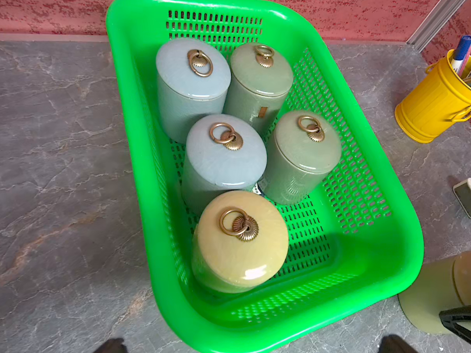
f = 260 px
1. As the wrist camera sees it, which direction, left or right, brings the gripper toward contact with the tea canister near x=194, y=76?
left
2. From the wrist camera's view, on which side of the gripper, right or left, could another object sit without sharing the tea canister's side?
right
